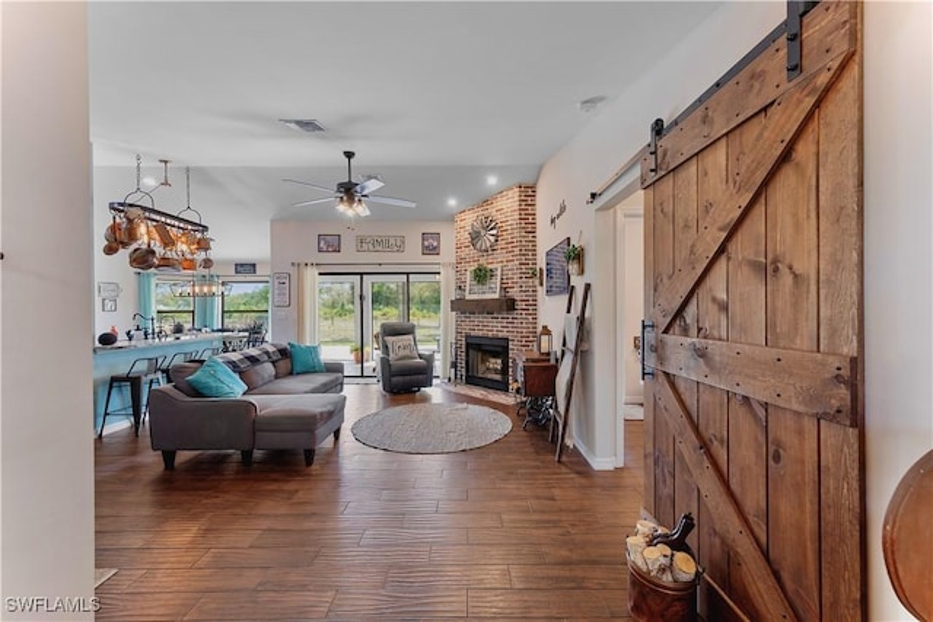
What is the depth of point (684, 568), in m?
1.613
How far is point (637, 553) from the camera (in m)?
1.709
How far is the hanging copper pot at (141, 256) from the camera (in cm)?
460.9
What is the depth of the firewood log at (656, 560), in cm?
162.7
